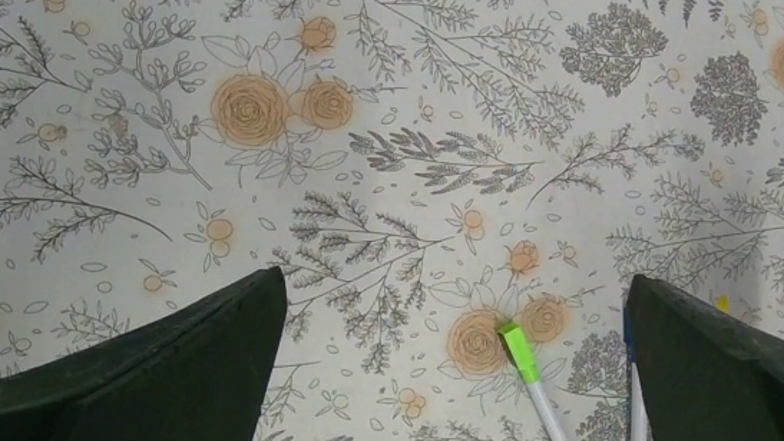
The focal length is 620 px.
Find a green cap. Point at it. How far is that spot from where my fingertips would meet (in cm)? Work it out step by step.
Where the fingertips would meet: at (453, 293), depth ≈ 14.9 cm
Green cap: at (512, 334), depth ≈ 35.2 cm
Ahead = object depth − fingertip depth = 35.2 − 14.9 = 20.3 cm
Right of the fingertips ≈ 3.0 cm
Down from the fingertips ≈ 4.9 cm
Total distance = √(ahead² + right² + down²) = √(20.3² + 3.0² + 4.9²) = 21.1 cm
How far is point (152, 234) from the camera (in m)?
0.32
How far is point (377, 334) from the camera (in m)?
0.34
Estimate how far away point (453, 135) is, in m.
0.36
